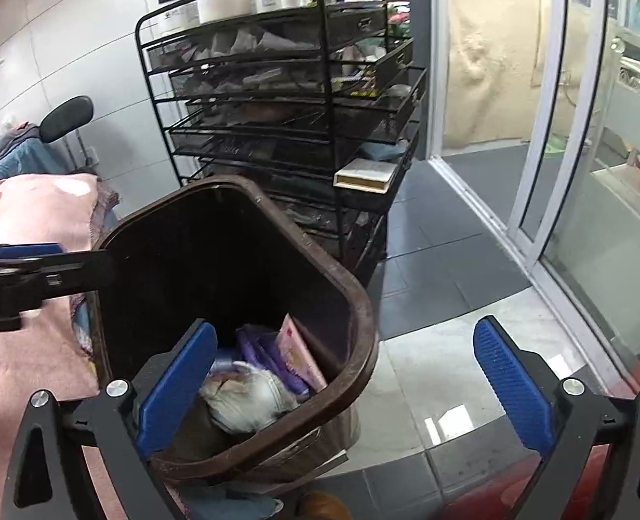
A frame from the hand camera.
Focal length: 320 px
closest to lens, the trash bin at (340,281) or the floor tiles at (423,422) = trash bin
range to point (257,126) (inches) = 23
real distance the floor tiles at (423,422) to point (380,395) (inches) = 5
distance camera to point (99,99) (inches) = 39
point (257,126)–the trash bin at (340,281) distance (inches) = 19
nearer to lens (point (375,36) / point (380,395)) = point (375,36)
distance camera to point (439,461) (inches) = 24
